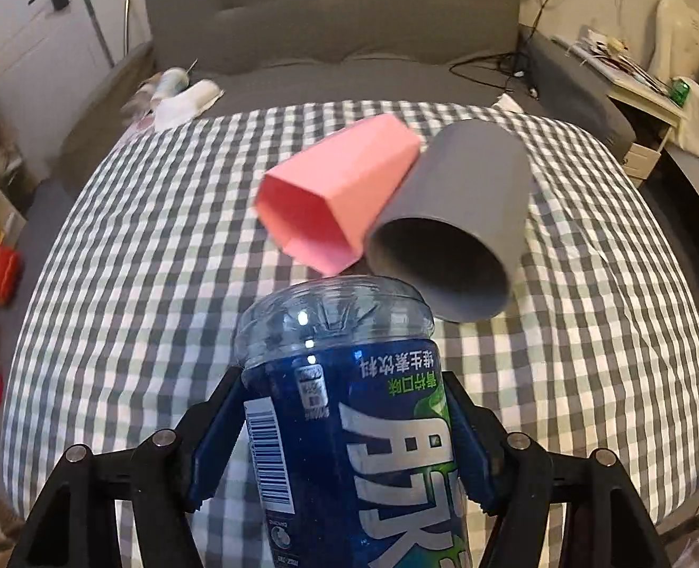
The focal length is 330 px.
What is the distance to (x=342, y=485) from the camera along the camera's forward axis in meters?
0.068

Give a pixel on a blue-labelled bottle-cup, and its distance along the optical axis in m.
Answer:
(353,442), 0.072 m

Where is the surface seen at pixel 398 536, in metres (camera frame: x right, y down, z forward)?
(0.013, 0.063, 0.063)

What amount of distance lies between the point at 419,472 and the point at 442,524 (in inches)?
0.71

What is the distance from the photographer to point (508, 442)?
7.1 centimetres

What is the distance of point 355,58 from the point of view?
0.808 metres

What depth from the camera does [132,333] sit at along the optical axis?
16.8cm

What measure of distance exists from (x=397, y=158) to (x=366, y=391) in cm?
13.5

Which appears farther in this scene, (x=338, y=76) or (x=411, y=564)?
(x=338, y=76)

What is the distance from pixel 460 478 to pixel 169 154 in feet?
1.077

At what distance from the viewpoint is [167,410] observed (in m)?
0.145

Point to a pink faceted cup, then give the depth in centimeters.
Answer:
(342, 198), 14.2 centimeters

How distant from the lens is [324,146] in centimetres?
16.1

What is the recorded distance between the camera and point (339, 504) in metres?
0.067

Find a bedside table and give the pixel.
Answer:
[644, 108]

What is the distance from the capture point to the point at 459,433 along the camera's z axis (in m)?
0.081

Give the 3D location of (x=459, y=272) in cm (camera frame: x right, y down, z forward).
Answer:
(6.1, -0.7, 17.3)

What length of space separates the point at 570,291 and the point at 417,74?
31.72 inches

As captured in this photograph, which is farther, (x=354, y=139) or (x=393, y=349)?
(x=354, y=139)

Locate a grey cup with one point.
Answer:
(459, 219)

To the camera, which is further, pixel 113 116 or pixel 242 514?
pixel 113 116
